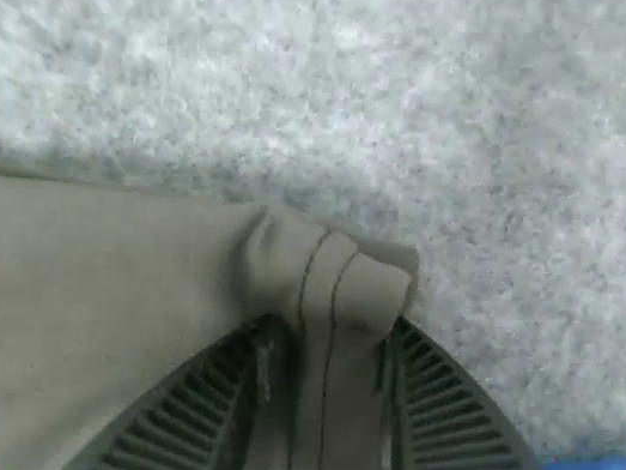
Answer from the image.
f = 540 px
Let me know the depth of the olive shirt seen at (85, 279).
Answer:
about 12.4 cm
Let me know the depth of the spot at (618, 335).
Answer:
about 14.8 cm
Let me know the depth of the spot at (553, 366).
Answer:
about 14.5 cm
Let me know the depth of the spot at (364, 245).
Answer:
about 13.4 cm
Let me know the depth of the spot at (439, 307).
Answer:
about 13.9 cm
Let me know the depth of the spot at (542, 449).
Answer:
about 14.7 cm
